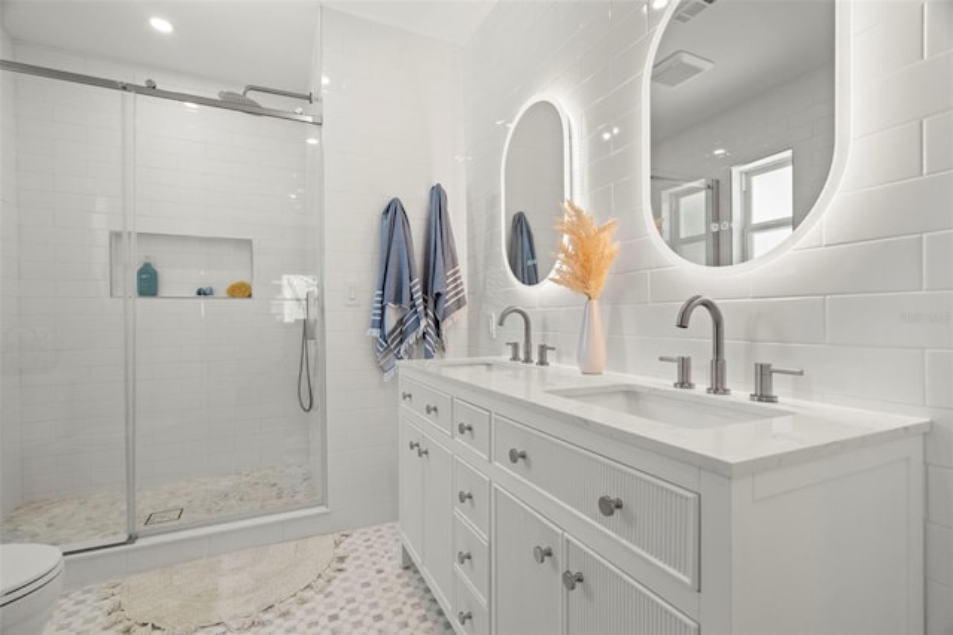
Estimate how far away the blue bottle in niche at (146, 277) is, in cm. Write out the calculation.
Edges: (147, 257), (147, 297)
Actual size ~ 20.6 cm
Size in the image = 297 - 257 = 40 px
Focal length ~ 460 px
Depth = focal length * actual size / size in the image = 460 * 20.6 / 40 = 236.9 cm
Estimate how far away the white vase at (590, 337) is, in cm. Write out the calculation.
Edges: (592, 299), (591, 375)
Actual size ~ 24.8 cm
Size in the image = sqrt((592 - 591)**2 + (375 - 299)**2) = 76 px
Depth = focal length * actual size / size in the image = 460 * 24.8 / 76 = 150.1 cm
